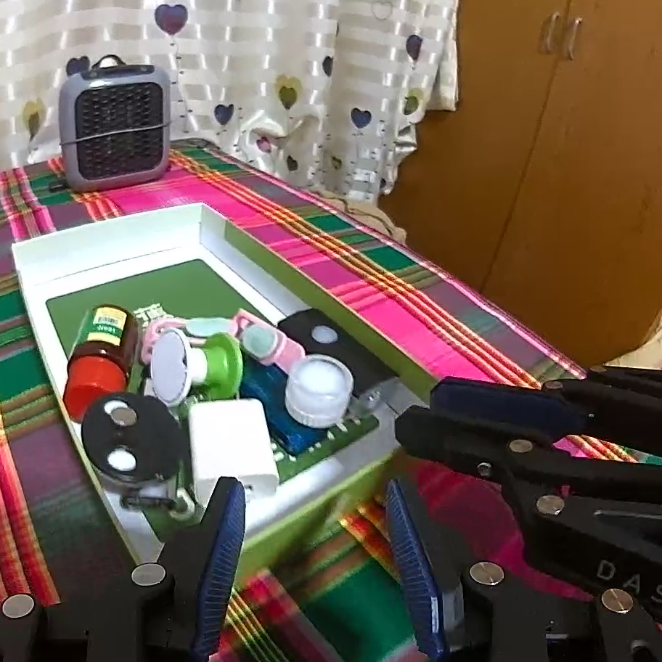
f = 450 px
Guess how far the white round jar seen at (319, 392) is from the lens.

Approx. 18.1 centimeters

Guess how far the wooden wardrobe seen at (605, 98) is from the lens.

Approx. 60.2 centimeters

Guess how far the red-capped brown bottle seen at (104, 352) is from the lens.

Approx. 18.3 centimeters

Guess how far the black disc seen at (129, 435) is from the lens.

Approx. 16.0 centimeters

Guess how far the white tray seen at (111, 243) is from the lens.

Approx. 28.2 centimeters

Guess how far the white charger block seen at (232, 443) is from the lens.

Approx. 17.3 centimeters

